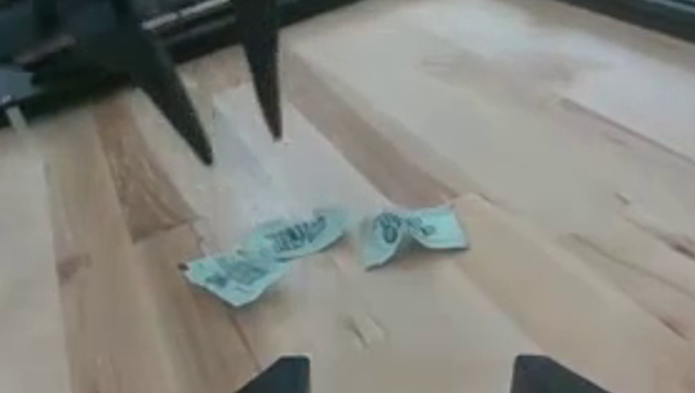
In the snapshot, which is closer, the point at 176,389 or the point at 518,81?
the point at 176,389

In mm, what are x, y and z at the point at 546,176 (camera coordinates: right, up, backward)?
(102, 10, -419)

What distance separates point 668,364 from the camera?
293mm

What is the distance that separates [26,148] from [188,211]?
0.752ft

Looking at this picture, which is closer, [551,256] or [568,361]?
[568,361]

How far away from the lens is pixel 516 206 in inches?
15.84

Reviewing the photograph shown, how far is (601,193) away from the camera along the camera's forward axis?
15.54 inches

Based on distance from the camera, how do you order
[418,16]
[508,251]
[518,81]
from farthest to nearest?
[418,16] → [518,81] → [508,251]

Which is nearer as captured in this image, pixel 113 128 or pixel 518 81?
pixel 518 81

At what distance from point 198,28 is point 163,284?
0.388 metres

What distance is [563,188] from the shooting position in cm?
40.6

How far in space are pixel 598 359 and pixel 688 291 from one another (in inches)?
2.06

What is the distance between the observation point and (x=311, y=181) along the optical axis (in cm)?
47.1

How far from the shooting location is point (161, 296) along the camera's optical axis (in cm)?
39.9

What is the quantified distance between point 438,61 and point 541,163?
18.2cm

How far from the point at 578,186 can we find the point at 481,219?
5.2 cm

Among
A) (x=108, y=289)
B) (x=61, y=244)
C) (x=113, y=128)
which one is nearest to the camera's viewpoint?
(x=108, y=289)

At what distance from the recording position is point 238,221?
17.66 inches

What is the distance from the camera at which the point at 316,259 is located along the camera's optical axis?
398mm

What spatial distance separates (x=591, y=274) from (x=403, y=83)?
0.847ft

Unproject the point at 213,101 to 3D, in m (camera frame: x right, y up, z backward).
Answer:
(-0.103, 0.072, -0.624)

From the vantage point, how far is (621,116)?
457mm

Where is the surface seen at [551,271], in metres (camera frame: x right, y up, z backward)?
(0.088, -0.033, -0.351)
